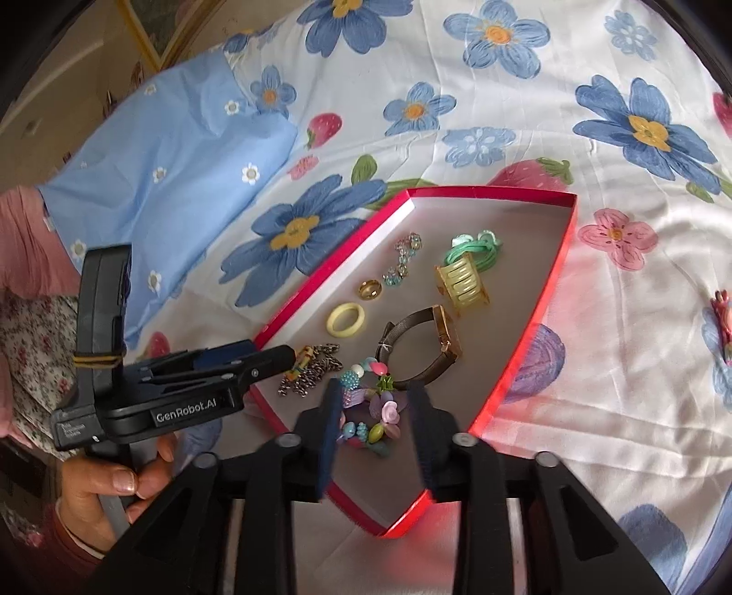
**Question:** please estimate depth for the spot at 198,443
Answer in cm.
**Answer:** 18.4

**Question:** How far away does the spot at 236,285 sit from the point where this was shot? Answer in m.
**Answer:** 0.360

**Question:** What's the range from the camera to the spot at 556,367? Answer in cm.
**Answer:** 13.4

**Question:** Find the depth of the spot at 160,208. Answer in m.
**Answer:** 0.460

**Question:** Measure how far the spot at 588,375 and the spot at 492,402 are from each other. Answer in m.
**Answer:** 0.064

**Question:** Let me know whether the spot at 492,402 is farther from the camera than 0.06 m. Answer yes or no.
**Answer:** yes

